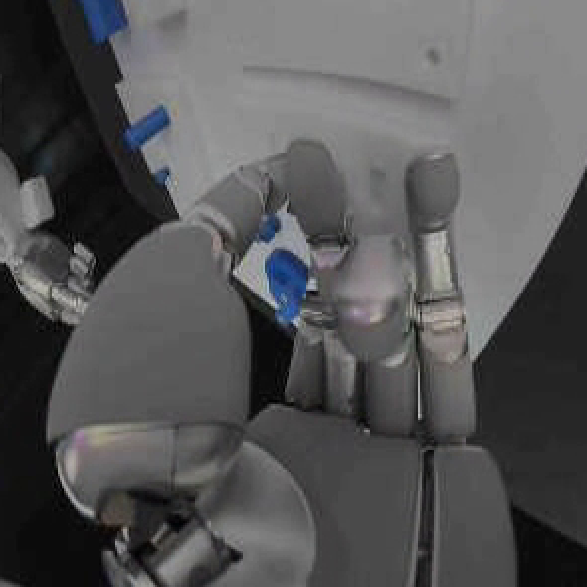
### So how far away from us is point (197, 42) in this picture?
5.2 inches

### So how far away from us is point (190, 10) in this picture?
4.7 inches

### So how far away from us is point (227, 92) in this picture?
5.8 inches

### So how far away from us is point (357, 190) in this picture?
5.0 inches

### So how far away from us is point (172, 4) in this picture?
4.4 inches

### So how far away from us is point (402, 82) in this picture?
3.4 inches

